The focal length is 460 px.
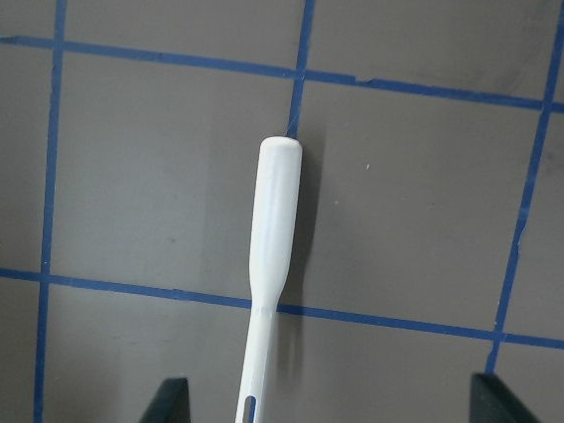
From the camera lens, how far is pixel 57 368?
0.51 metres

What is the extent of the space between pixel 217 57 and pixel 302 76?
0.279 ft

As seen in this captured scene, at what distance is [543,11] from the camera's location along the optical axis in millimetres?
432

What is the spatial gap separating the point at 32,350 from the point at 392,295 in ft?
1.30

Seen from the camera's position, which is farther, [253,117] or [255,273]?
[253,117]

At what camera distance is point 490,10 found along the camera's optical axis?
1.426ft

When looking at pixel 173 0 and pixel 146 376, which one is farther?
pixel 146 376

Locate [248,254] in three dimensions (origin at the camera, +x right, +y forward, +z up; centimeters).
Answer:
(-3.5, 48.1, -4.5)

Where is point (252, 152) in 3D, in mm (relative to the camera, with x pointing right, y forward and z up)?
(-30, 466, 60)

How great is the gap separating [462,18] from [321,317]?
0.33 metres

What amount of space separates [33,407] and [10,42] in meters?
0.39

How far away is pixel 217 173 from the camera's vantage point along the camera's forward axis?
471 millimetres

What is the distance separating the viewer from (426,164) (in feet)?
1.51

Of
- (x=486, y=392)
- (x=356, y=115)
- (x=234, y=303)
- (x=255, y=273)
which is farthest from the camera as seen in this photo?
(x=234, y=303)

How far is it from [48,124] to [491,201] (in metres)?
0.46

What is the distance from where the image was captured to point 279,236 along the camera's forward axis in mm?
420

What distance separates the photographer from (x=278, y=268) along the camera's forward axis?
16.72 inches

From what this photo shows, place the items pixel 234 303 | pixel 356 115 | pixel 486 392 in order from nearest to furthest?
pixel 486 392 < pixel 356 115 < pixel 234 303

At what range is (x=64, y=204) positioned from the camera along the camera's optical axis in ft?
1.59

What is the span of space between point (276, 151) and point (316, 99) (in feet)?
0.28

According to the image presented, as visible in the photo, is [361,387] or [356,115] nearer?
[356,115]

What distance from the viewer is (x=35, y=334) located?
0.51 meters

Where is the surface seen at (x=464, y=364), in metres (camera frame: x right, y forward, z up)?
(0.196, 0.487, -0.165)
